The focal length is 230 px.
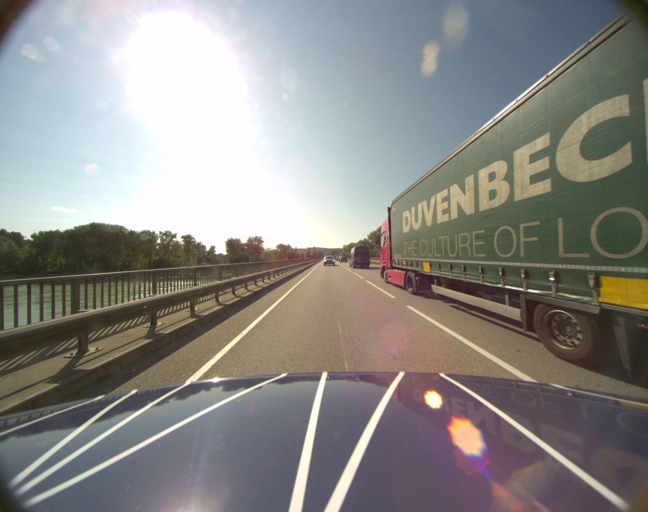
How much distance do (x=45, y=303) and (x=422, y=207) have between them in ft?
29.0

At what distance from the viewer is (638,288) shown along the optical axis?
2.27m

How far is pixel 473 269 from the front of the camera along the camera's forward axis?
16.1 ft

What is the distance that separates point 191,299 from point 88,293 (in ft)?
5.72

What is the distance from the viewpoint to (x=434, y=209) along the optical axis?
6.43 meters

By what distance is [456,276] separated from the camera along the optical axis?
17.6 feet

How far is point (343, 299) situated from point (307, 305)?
1.58 metres

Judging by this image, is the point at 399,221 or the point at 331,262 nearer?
the point at 399,221

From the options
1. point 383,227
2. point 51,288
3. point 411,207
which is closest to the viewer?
point 51,288

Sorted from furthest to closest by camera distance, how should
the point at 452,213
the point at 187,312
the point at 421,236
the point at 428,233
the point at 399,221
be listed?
the point at 399,221
the point at 421,236
the point at 428,233
the point at 187,312
the point at 452,213

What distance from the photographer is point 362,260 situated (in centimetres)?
2740

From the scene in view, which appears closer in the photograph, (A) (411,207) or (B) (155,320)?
(B) (155,320)

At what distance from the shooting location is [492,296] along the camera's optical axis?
4.66m

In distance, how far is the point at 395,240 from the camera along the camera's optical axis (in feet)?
33.8

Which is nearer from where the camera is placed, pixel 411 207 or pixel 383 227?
pixel 411 207

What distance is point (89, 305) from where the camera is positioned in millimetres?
4449

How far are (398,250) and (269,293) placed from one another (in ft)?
20.3

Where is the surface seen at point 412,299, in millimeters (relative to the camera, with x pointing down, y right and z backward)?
(1519, 3236, -8428)

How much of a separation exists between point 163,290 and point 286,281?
9.36 m

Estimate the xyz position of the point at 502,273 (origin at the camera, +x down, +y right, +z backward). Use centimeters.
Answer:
(27, 319, -411)

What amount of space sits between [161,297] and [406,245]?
27.1ft

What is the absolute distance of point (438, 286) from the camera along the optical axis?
25.7 ft

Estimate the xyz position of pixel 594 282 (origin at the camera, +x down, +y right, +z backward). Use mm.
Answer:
(277, 3144, -2660)
